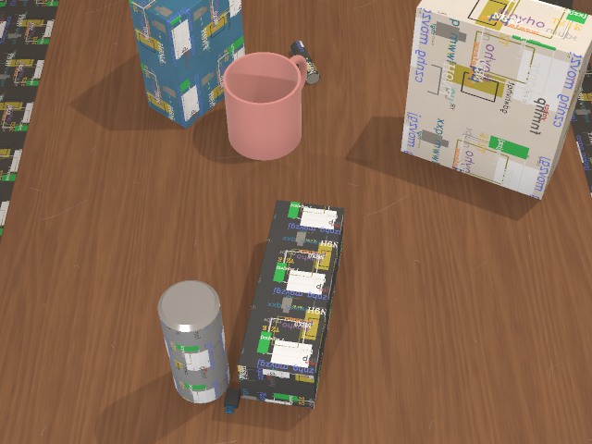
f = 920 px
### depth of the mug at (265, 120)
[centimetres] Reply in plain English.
It's about 101.9 cm away.

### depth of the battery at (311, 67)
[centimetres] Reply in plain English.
It's about 114.2 cm away.

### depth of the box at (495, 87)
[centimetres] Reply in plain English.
It's about 94.0 cm away.

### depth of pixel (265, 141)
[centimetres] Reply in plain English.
It's about 104.4 cm away.

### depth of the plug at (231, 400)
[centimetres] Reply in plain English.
It's about 86.6 cm away.

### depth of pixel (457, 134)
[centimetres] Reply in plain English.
It's about 101.3 cm away.

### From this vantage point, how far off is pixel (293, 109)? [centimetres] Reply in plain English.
Somewhere near 103.0 cm.

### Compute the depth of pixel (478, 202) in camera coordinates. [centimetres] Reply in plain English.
About 102.5 cm from the camera.

